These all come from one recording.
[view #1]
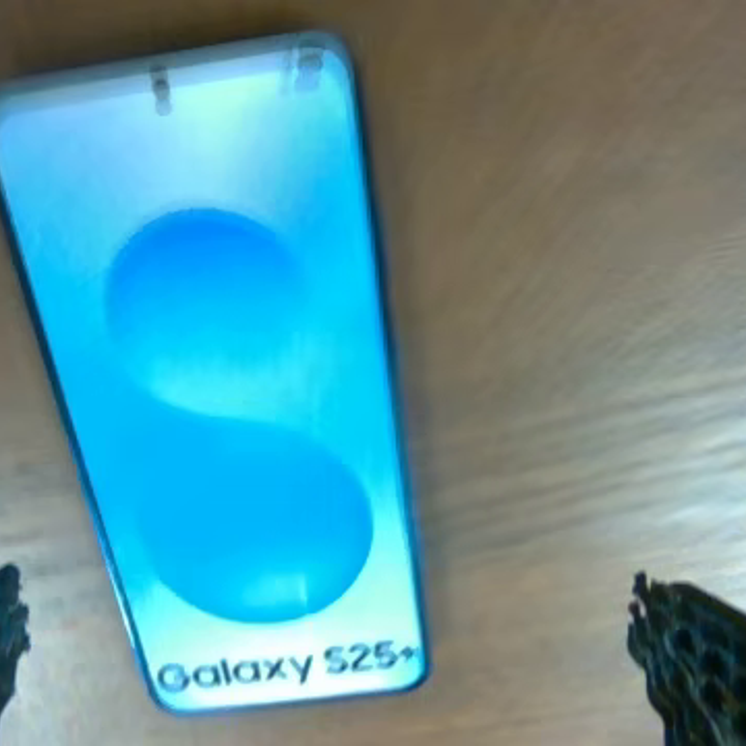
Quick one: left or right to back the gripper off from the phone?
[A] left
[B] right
B
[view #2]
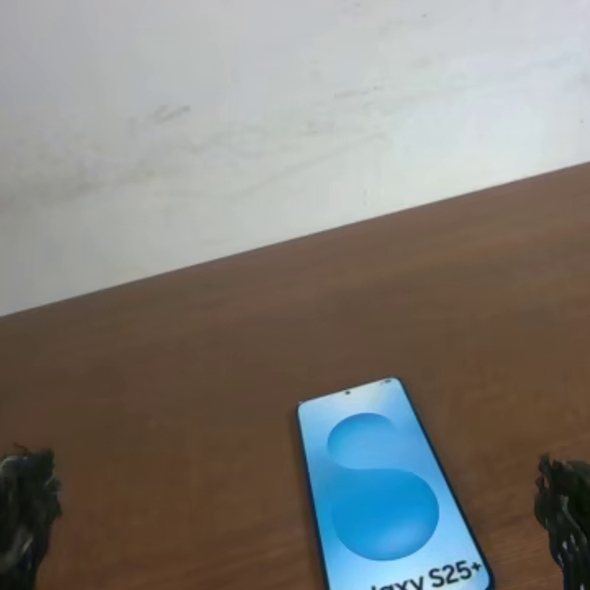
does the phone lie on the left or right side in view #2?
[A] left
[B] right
B
